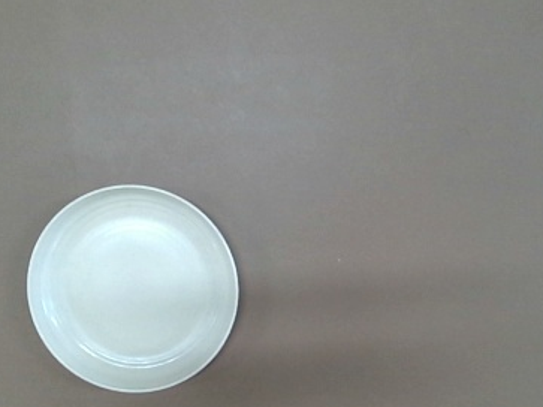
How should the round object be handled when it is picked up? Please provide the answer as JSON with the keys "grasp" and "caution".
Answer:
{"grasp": "Hold it by the rim and keep it level.", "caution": "Grip it gently and set it down softly, as it may be breakable."}
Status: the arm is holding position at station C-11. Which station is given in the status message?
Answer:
The station given is C-11.
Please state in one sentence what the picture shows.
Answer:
The picture shows a single pale, round plate with a raised rim resting on a plain greyish-brown surface.
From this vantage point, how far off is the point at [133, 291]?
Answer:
Around 55.2cm.
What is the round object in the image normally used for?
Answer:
Serving or holding food
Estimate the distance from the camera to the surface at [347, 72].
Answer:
Around 55.9cm.
